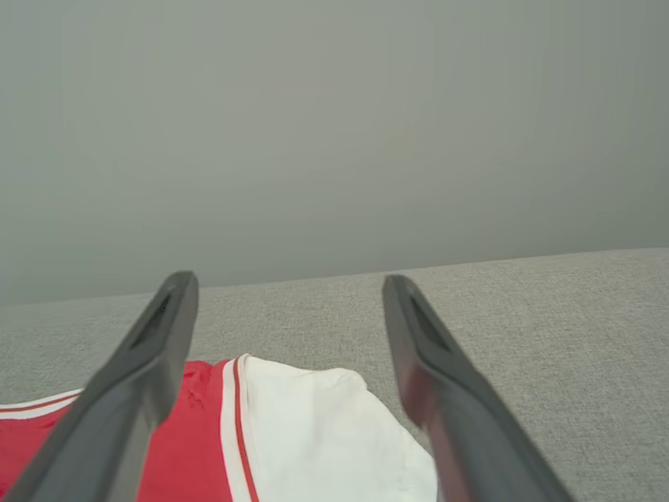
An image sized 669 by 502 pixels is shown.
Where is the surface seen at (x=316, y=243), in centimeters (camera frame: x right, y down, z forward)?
(-2.5, -0.8, 63.3)

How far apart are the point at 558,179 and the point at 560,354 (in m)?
0.316

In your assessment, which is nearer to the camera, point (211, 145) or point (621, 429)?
point (621, 429)

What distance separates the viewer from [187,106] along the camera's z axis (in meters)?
0.545

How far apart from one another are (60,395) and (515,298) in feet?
1.102

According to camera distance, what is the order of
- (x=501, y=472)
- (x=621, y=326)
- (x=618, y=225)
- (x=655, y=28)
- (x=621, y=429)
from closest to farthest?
(x=501, y=472) < (x=621, y=429) < (x=621, y=326) < (x=655, y=28) < (x=618, y=225)

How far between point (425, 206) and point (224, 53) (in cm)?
30.1

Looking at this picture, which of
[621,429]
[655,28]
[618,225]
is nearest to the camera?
[621,429]

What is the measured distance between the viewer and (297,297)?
40.6cm

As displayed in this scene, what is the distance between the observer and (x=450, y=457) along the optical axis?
0.241 ft

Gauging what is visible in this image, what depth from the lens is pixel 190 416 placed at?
10.62 inches

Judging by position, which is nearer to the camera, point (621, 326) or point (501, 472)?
point (501, 472)

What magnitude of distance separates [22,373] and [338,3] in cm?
45.4

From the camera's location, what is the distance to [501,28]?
485mm

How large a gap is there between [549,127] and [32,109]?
2.066ft

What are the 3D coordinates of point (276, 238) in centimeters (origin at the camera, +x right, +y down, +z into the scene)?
(-8.1, -1.6, 63.4)

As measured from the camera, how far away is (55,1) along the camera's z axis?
0.489 metres

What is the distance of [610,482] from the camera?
23.1 cm

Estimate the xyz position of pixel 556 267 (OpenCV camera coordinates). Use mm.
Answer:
(180, 14, 407)

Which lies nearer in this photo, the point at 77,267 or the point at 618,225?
the point at 618,225

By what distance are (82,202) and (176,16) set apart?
30.2cm

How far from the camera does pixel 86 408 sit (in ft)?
0.215

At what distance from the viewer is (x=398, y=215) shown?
1.975ft
